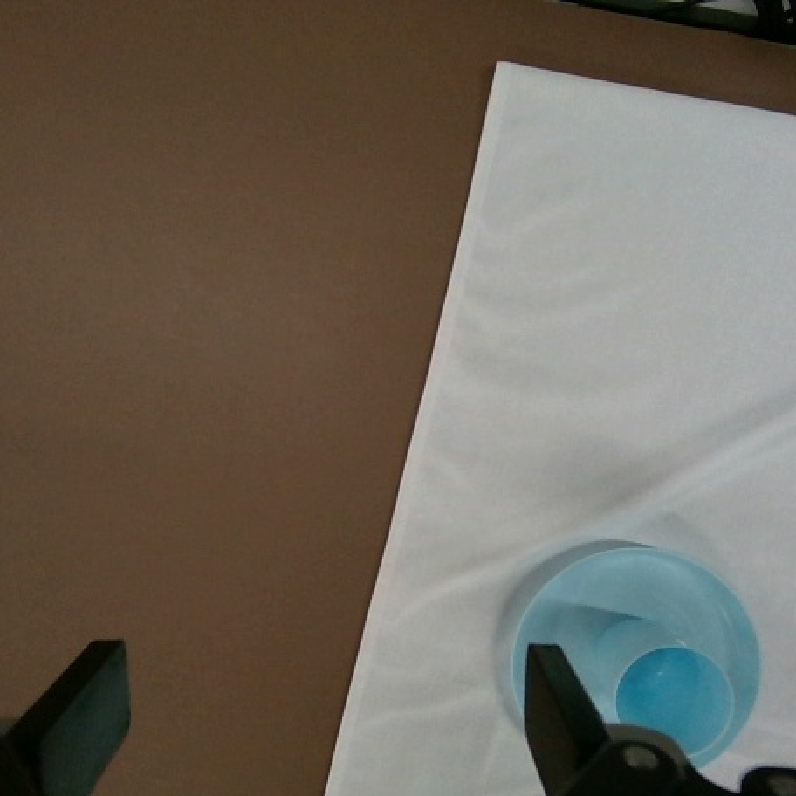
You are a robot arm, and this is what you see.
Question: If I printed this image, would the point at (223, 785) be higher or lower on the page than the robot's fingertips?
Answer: lower

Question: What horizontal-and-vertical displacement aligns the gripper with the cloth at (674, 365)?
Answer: right by 24.2 centimetres / up by 7.8 centimetres

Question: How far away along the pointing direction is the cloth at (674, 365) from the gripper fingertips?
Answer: 35.5 centimetres

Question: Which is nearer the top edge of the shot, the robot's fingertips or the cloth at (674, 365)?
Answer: the cloth at (674, 365)

